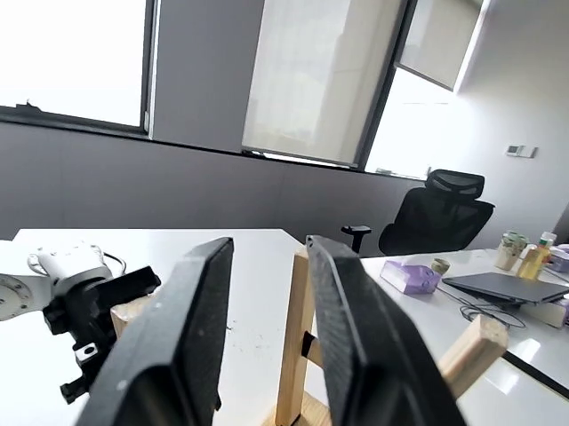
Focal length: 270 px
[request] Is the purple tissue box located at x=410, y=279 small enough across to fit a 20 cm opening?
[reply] Yes.
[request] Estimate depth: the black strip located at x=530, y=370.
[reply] About 52.4 cm.
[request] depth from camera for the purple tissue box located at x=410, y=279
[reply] About 73.1 cm.
